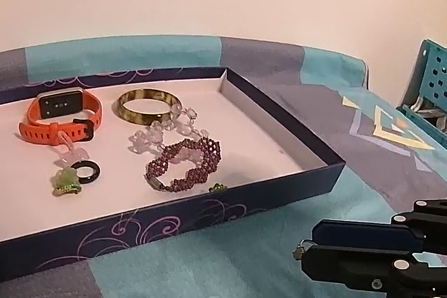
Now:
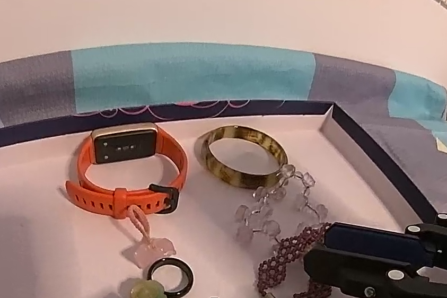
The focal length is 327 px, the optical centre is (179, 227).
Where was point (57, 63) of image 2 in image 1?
[15, 57]
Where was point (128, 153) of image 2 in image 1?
[63, 109]
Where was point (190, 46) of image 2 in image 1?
[114, 39]
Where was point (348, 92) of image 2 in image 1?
[257, 65]
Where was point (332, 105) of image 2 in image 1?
[225, 70]
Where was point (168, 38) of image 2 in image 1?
[97, 34]
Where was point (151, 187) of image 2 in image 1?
[75, 121]
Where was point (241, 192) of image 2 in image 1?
[141, 126]
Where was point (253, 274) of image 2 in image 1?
[144, 169]
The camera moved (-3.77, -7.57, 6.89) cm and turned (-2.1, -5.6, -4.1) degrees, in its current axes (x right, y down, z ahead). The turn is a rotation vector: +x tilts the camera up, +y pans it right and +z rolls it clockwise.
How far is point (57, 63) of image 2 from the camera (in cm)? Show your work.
In image 1: (15, 57)
Lens distortion: too large to triangulate
Depth by eye ≈ 22.9 cm
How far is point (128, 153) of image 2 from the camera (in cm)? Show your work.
In image 1: (63, 109)
Lens distortion: too large to triangulate
Depth by eye ≈ 20.5 cm
